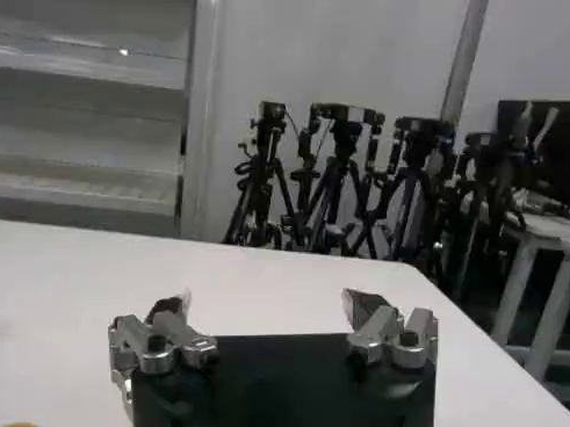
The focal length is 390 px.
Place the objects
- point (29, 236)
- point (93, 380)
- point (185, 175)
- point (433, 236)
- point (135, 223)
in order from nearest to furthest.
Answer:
1. point (93, 380)
2. point (29, 236)
3. point (185, 175)
4. point (433, 236)
5. point (135, 223)

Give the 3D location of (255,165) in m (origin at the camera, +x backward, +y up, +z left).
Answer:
(-1.228, 0.153, 0.095)

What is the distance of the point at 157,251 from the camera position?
61.9 cm

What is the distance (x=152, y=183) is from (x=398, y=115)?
42.76 inches

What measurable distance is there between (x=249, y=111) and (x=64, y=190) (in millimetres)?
787

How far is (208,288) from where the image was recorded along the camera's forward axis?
0.527 metres

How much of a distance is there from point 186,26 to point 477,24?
1174 millimetres

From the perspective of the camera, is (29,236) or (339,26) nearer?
(29,236)

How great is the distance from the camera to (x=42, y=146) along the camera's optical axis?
1.381 meters

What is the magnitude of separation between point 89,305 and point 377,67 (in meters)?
1.530

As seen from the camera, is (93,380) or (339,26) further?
(339,26)

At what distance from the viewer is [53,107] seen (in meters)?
1.351

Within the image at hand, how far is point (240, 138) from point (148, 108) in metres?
0.391

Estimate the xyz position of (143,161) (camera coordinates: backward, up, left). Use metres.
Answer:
(-1.440, 0.197, 0.543)

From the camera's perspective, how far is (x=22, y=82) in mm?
1320

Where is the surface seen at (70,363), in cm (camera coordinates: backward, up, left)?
(-33.9, -13.9, 19.9)

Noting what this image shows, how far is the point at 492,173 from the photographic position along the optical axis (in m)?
1.388

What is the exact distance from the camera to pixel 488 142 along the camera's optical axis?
137.5cm

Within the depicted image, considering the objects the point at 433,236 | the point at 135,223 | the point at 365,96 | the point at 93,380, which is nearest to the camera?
the point at 93,380

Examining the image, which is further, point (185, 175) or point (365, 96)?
point (365, 96)

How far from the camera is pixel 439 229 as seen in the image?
135.6 cm

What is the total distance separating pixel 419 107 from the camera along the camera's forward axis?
1720 millimetres

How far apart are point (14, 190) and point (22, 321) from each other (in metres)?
0.874
